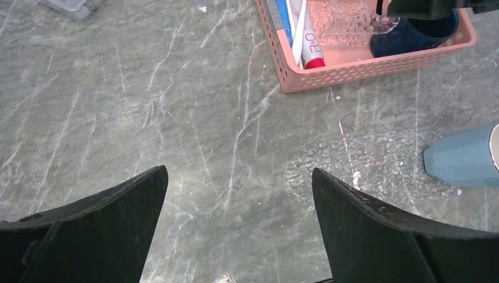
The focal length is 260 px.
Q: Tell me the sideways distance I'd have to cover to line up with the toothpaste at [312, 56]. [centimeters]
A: right 10 cm
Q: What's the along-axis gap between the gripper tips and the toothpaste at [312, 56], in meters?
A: ~0.26 m
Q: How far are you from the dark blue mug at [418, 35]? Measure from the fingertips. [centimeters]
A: ~35 cm
